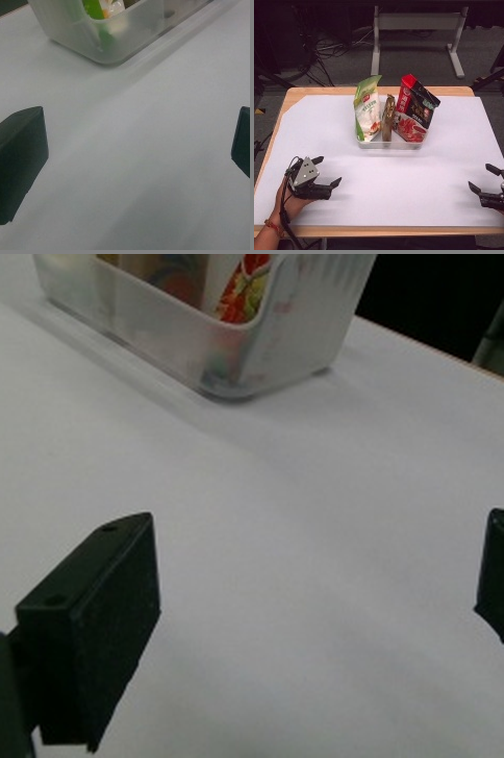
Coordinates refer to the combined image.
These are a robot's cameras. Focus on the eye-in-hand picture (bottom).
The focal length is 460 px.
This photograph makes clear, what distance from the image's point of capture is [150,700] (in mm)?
142

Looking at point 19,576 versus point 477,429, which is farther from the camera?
point 477,429

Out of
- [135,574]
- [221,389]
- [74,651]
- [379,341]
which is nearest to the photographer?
[74,651]

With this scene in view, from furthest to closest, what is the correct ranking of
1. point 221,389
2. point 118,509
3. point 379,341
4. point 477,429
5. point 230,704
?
point 379,341 > point 477,429 > point 221,389 > point 118,509 > point 230,704

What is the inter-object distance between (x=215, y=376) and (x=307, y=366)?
8.0 centimetres

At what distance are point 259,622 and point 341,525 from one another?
0.071 metres

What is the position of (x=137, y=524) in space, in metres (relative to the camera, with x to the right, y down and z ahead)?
(-0.022, 0.004, 0.092)

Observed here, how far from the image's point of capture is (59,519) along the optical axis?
193mm

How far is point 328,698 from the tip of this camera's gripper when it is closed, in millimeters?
70

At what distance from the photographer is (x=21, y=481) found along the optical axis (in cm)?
20.6

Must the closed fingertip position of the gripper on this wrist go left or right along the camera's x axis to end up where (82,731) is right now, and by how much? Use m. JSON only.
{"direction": "left", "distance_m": 0.041}

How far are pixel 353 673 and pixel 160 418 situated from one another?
17.3 cm

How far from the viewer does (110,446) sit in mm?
236

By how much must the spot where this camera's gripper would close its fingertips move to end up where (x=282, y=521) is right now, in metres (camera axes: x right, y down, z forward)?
(-0.001, 0.001, 0.102)

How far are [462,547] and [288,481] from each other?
0.304ft

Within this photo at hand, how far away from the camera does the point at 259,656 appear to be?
0.519 feet

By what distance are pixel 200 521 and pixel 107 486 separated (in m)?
0.046

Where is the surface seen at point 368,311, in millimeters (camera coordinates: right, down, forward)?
(531, -882, 2034)

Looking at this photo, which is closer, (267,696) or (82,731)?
(82,731)

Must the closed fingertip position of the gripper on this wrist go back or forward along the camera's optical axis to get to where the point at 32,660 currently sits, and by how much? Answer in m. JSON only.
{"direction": "back", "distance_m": 0.045}

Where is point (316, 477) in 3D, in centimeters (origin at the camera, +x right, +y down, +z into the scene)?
(3.5, -1.5, 24.3)

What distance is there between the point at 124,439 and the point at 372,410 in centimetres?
16.9

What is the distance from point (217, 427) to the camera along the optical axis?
265 millimetres

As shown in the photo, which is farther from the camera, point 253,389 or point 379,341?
point 379,341

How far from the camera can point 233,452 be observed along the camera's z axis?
0.249m

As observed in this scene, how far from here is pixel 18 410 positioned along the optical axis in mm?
247

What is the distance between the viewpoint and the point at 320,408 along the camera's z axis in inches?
11.89
